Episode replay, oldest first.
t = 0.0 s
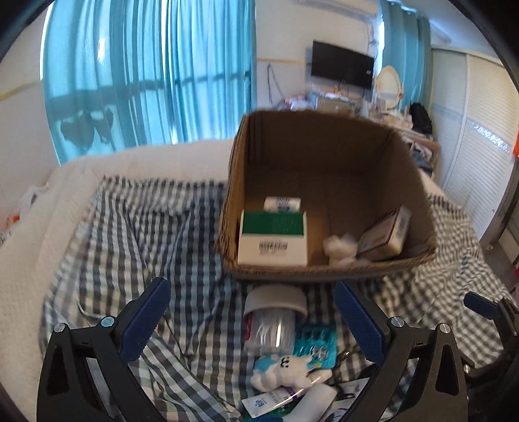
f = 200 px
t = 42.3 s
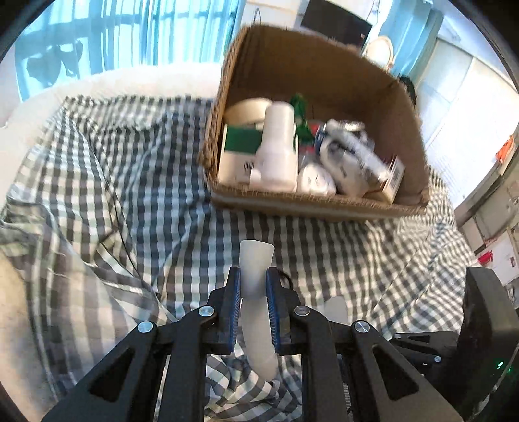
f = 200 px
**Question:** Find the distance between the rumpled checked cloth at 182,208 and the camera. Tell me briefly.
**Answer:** 23.2 cm from the camera.

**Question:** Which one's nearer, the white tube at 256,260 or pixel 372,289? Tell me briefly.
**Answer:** the white tube at 256,260

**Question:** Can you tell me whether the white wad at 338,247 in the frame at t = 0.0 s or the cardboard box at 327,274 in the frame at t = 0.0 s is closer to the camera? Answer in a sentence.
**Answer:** The cardboard box is in front.

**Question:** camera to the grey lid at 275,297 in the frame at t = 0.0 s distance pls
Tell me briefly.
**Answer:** About 21.1 cm from the camera.

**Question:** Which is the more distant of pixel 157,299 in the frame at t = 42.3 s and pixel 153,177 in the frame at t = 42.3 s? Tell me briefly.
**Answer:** Probably pixel 153,177 in the frame at t = 42.3 s.

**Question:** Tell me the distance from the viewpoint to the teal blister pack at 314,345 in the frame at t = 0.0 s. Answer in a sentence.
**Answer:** I'd say 21.2 cm.

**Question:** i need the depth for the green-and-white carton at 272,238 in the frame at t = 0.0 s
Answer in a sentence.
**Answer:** It's roughly 25.0 cm from the lens.

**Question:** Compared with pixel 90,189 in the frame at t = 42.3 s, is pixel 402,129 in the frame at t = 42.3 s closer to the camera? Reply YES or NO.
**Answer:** NO

